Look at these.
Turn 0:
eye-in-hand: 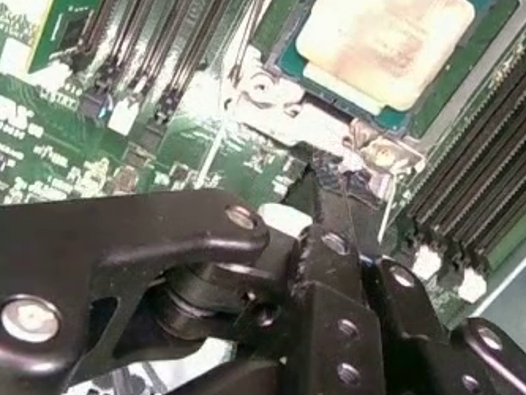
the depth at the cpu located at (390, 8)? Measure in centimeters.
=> around 19 centimeters
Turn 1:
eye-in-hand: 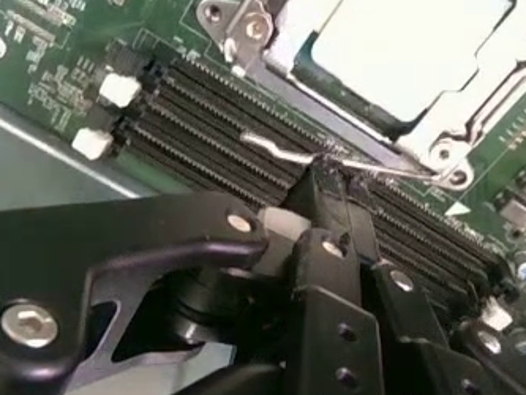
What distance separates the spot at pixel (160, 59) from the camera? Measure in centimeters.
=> around 19 centimeters
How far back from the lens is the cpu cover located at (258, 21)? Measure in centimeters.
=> around 18 centimeters
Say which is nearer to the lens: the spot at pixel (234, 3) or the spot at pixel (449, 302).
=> the spot at pixel (234, 3)
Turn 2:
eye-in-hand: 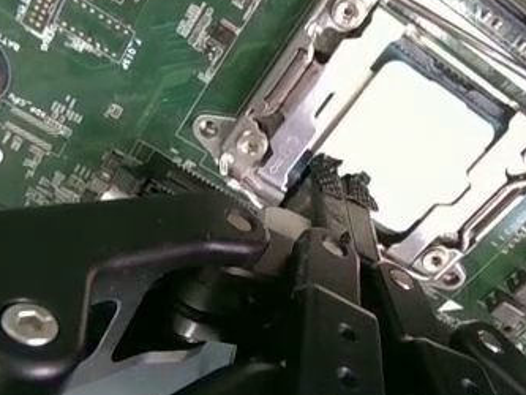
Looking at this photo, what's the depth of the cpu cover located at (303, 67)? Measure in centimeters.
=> around 17 centimeters
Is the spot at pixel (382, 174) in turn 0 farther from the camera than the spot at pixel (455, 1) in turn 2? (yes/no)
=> yes
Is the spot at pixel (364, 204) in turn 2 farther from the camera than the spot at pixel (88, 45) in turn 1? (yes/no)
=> no
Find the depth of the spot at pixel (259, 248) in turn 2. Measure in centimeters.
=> around 11 centimeters
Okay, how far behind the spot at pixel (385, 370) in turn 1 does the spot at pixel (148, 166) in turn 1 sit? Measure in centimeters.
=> around 11 centimeters
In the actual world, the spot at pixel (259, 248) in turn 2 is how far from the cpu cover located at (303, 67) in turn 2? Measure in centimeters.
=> around 7 centimeters
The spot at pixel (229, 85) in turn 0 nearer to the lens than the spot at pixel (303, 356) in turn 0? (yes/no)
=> no
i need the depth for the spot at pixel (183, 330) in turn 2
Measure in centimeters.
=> around 11 centimeters
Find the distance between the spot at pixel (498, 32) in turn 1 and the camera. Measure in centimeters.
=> around 17 centimeters
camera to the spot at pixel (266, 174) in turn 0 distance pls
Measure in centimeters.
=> around 22 centimeters
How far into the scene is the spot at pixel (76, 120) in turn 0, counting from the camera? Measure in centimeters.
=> around 22 centimeters
